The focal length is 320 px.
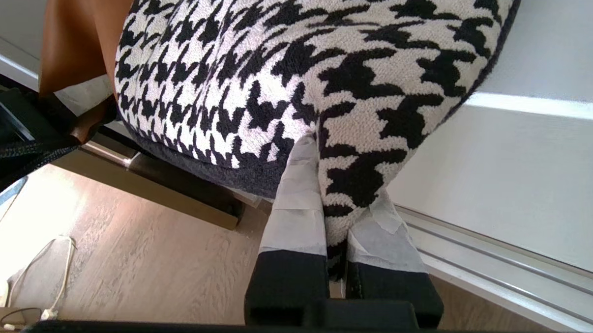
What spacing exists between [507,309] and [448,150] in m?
0.322

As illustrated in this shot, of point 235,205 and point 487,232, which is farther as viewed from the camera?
point 235,205

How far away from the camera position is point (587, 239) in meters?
0.509

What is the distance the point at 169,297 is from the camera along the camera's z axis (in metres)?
1.003

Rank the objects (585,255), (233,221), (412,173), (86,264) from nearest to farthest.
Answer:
1. (585,255)
2. (412,173)
3. (233,221)
4. (86,264)

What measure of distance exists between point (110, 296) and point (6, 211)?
4.501 ft

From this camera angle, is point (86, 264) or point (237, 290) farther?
point (86, 264)

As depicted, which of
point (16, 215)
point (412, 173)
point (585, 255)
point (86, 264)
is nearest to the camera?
point (585, 255)

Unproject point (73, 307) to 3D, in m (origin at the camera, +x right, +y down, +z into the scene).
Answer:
(-0.885, 0.561, 1.246)

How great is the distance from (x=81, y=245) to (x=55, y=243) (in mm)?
253

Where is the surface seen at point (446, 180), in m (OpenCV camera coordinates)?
(0.307, 0.030, 0.651)

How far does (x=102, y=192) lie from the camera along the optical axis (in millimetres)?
1438

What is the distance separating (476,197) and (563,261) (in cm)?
16.3

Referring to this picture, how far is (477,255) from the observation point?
582 millimetres

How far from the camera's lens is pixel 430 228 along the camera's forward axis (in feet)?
2.102

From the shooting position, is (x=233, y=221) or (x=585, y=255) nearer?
(x=585, y=255)

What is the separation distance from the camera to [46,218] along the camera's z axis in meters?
1.630

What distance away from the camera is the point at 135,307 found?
3.506 ft

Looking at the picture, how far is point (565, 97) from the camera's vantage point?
0.196m

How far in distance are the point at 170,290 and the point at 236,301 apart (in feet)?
0.890

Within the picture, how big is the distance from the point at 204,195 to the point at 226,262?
0.214 meters

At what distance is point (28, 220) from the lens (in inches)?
68.18

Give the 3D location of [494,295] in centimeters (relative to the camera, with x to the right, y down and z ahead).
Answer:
(35.4, 23.1, 56.2)
